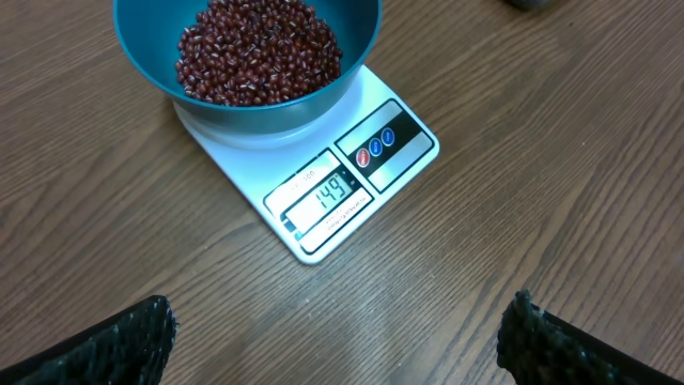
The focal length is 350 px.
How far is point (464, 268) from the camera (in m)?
0.274
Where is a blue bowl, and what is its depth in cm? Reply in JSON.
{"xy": [151, 20], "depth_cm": 24.0}
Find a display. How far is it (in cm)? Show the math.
Location: (331, 191)
Opposite edges: (294, 224), (344, 180)
Span in the image = sqrt((344 - 294)^2 + (224 - 180)^2) = 67 px
True span ≈ 5.1 cm
Distance from the camera = focal length * true span / span in the image = 350 * 5.1 / 67 = 26.6 cm
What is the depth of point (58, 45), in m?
0.319
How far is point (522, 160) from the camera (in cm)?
30.9
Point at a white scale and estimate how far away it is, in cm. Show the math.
Location: (319, 172)
Opposite edges: (240, 190), (374, 75)
Span in the image = sqrt((374 - 240)^2 + (190 - 75)^2) = 177 px
True span ≈ 15.0 cm
Distance from the camera = focal length * true span / span in the image = 350 * 15.0 / 177 = 29.7 cm
